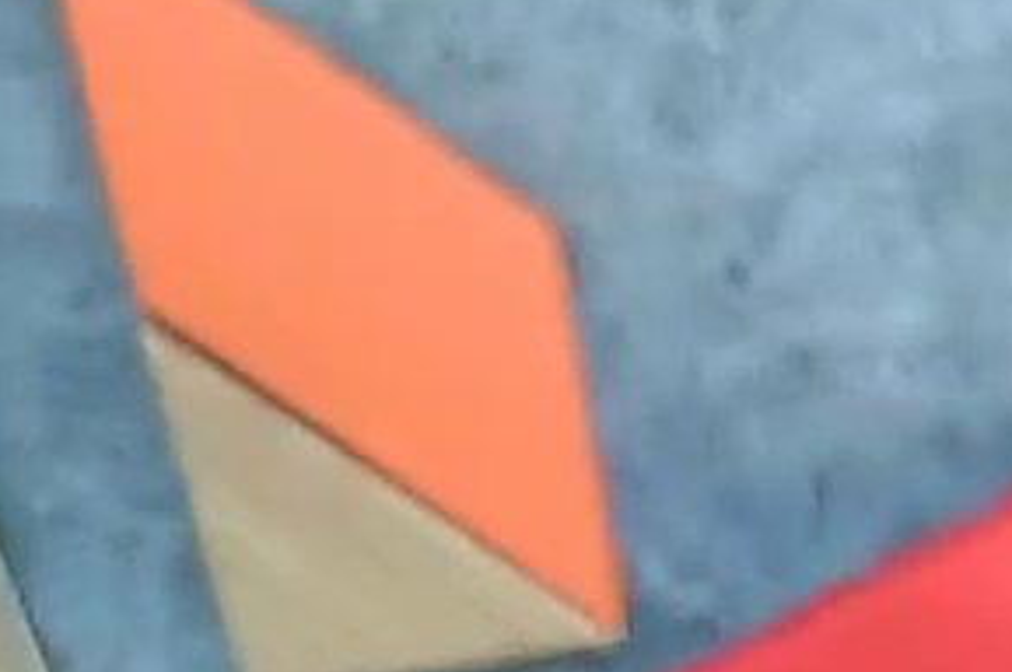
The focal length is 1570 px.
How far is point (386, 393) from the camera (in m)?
0.13
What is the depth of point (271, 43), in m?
0.13
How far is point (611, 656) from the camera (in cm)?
14.7
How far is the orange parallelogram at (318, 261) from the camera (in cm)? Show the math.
True size ≈ 2.5 cm
Edge pixels: (239, 368), (419, 127)
Apparent size = sqrt((419 - 239)^2 + (368 - 127)^2) = 301 px
Distance from the camera = focal length * true size / apparent size = 1570 * 2.5 / 301 = 13.0 cm
